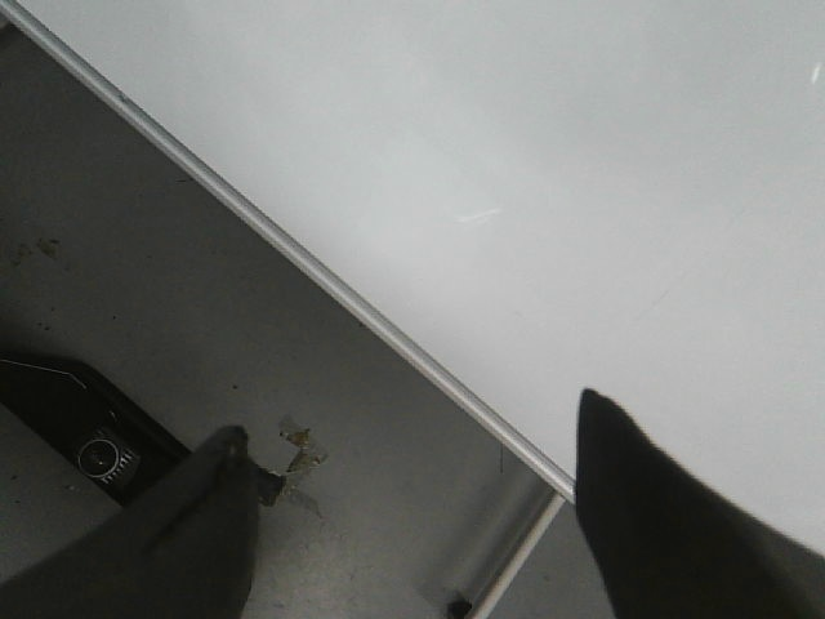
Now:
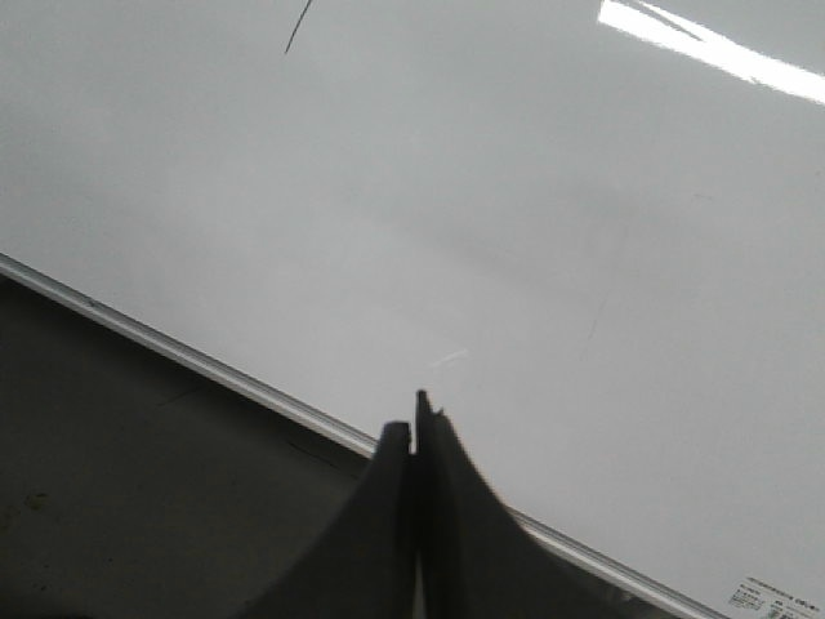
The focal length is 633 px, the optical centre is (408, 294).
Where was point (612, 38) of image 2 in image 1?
out of view
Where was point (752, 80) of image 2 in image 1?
out of view
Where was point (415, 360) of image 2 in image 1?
[459, 266]
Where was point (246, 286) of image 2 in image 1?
[294, 133]
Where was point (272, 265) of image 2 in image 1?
[328, 118]
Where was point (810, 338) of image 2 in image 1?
out of view
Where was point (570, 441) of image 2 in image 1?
hidden
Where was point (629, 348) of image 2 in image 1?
[696, 327]
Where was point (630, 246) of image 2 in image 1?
[746, 225]
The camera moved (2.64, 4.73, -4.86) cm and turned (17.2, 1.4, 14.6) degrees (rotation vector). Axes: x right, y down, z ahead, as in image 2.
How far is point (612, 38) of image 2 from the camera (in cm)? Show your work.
Match in image 1: out of view, so can't triangulate
Depth ≈ 32.7 cm
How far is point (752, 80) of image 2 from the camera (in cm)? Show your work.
Match in image 1: out of view, so can't triangulate
Depth ≈ 31.4 cm
